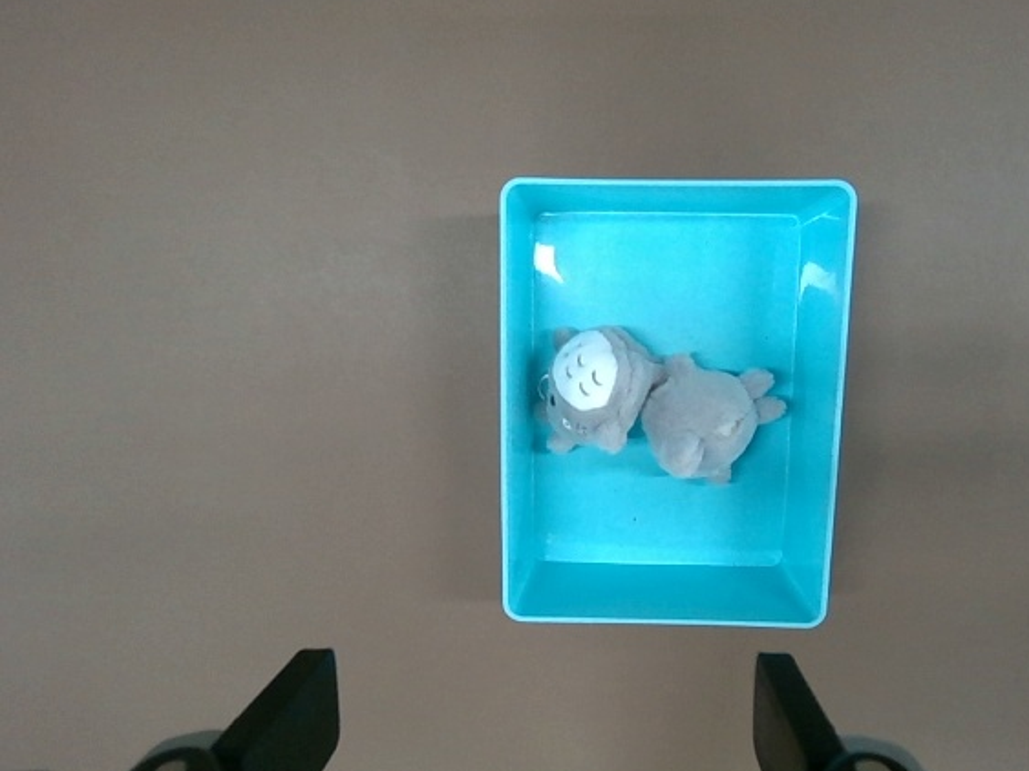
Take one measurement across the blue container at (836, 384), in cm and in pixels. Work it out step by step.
Real size ≈ 32.5 cm
Opposite edges: (673, 624), (678, 182)
Size in the image = sqrt((678 - 673)^2 + (624 - 182)^2) = 442 px
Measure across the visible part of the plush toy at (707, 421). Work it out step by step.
Real size ≈ 8.6 cm
Opposite edges: (644, 408), (753, 431)
Size in the image = sqrt((753 - 644)^2 + (431 - 408)^2) = 111 px
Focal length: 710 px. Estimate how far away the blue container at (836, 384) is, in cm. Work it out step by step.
Distance = focal length * real size / size in the image = 710 * 32.5 / 442 = 52.2 cm
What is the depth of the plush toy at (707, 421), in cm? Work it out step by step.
Distance = focal length * real size / size in the image = 710 * 8.6 / 111 = 55.0 cm
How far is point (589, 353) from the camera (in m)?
0.54
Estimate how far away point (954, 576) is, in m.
0.62
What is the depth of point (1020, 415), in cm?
59.6
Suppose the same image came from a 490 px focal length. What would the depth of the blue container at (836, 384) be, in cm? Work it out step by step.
Distance = focal length * real size / size in the image = 490 * 32.5 / 442 = 36.0 cm
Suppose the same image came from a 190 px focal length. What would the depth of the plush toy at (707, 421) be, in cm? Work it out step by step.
Distance = focal length * real size / size in the image = 190 * 8.6 / 111 = 14.7 cm
